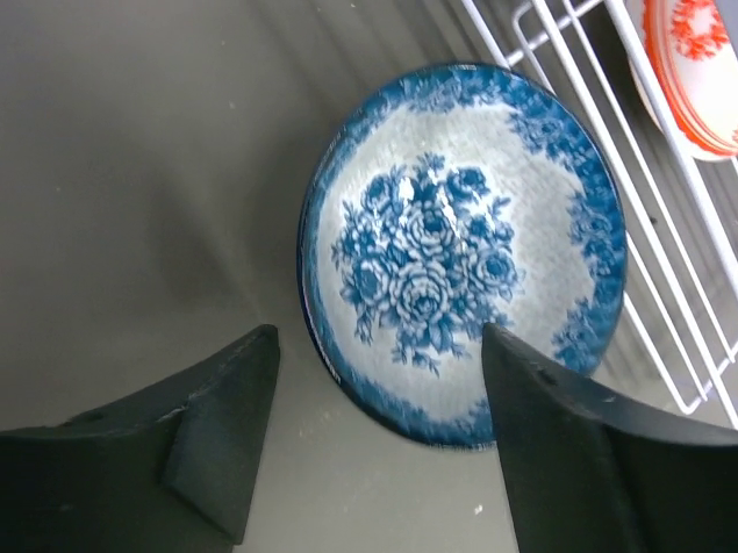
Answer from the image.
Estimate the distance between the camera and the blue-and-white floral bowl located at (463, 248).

18.7 centimeters.

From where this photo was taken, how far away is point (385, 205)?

17.2 centimeters.

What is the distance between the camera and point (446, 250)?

18.6 centimeters.

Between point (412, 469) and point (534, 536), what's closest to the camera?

Point (534, 536).

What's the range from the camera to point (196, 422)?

8.4 centimeters.

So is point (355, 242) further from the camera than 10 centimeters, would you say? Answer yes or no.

Yes.

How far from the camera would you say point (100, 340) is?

15.3 centimeters.

